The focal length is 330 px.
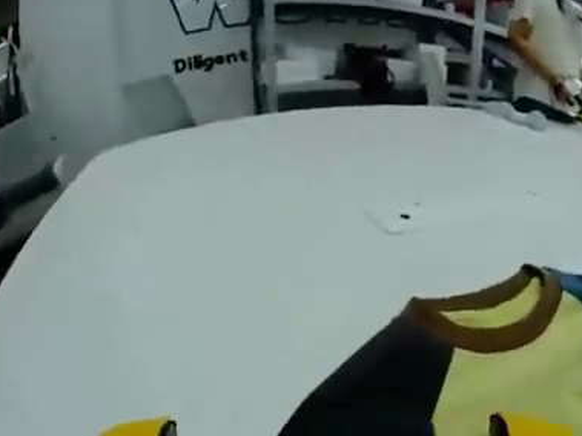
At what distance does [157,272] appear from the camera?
268 millimetres

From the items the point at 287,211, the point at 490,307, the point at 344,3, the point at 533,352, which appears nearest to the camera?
the point at 533,352

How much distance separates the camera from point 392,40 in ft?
7.963

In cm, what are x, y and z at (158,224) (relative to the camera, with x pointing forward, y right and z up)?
(34.4, -14.7, -0.3)

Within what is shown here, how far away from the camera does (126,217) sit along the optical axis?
37.5cm

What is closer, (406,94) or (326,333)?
(326,333)

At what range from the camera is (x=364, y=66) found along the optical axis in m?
1.937

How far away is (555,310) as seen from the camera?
0.173 metres

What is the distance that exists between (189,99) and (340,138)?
2004 millimetres

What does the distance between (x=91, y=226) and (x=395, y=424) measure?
1.330 ft

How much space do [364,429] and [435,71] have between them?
2268 millimetres

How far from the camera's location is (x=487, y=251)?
255 millimetres

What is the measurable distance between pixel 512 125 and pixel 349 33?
1.972m

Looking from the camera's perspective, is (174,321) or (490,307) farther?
(174,321)

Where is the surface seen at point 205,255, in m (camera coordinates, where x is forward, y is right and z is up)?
(0.282, -0.077, -0.031)

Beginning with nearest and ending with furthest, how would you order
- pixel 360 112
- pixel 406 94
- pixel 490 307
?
pixel 490 307 → pixel 360 112 → pixel 406 94

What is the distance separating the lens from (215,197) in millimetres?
390

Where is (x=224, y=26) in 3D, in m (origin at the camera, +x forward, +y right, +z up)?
(2.069, -0.517, 1.415)

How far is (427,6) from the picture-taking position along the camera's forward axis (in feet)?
7.417

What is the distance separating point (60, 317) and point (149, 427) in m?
0.216

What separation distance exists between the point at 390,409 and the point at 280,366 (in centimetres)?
7.0

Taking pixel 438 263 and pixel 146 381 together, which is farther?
pixel 438 263

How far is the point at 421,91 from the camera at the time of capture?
1991mm
